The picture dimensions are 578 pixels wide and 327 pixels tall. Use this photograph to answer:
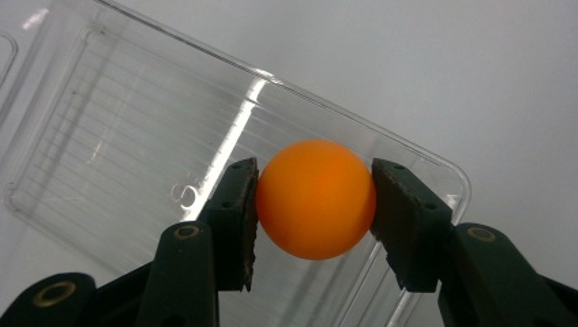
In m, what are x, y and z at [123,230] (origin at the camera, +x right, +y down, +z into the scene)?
(-0.119, 0.048, 0.211)

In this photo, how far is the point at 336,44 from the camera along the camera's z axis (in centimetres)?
19.4

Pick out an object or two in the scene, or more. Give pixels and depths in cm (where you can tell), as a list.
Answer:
- orange ball (315,199): 7.6 cm
- clear plastic tray (123,136)

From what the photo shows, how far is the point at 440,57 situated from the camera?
0.184 m

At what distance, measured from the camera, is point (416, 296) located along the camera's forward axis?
0.595 ft

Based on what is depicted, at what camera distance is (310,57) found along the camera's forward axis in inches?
7.72

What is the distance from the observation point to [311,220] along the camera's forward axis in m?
0.076

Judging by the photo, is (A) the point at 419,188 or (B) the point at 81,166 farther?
(B) the point at 81,166

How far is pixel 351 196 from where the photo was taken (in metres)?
0.078

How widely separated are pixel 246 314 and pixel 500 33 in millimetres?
240

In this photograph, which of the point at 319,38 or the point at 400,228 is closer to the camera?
the point at 400,228

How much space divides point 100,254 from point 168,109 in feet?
0.382

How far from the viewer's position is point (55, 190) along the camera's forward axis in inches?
8.70

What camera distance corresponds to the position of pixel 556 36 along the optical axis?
0.174 meters

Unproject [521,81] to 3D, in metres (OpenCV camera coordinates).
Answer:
(0.140, -0.050, 0.176)

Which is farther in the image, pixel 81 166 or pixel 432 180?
pixel 81 166

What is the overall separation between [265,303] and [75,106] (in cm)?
19.9
